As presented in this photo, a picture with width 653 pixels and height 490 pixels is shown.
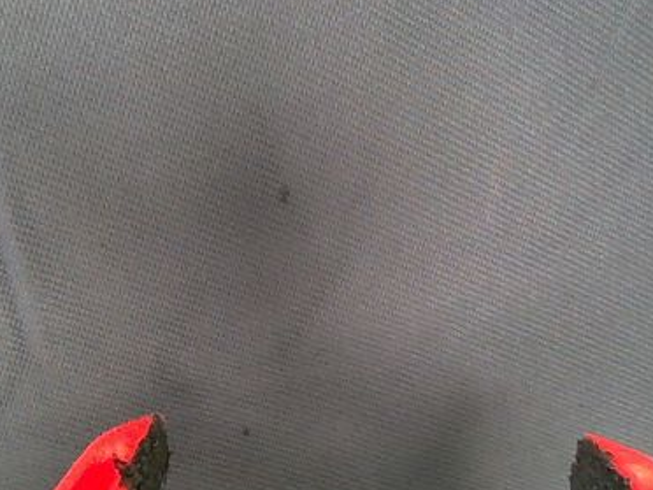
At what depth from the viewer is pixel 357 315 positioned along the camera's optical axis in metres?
0.128

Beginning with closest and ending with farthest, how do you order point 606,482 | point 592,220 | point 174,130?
point 606,482, point 174,130, point 592,220

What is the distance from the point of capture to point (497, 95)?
124 mm

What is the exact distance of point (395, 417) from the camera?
0.136 meters

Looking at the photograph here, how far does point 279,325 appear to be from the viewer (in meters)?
0.125

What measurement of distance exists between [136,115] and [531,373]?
0.092 m

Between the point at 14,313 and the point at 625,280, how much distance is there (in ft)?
0.385

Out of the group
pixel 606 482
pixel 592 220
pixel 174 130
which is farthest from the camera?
pixel 592 220

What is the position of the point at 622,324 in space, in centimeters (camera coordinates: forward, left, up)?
(14.4, -6.2, -1.7)

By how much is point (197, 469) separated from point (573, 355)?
3.15 inches

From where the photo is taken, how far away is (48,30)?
10.3 centimetres

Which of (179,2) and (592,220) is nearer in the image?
(179,2)

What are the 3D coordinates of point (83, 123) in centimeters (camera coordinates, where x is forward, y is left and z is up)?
(10.8, 3.8, 1.9)

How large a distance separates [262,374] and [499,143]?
6.1 centimetres

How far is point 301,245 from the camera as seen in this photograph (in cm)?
12.2

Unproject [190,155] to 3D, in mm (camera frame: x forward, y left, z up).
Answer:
(113, 22, 15)

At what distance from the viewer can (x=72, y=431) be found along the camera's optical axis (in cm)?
12.0

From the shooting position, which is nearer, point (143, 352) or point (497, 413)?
point (143, 352)

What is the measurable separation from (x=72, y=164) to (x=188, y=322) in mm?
33

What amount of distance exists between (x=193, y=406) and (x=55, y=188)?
0.151 feet

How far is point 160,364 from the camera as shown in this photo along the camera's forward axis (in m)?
0.121

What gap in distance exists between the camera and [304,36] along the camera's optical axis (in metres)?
0.113

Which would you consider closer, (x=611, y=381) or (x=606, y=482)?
(x=606, y=482)
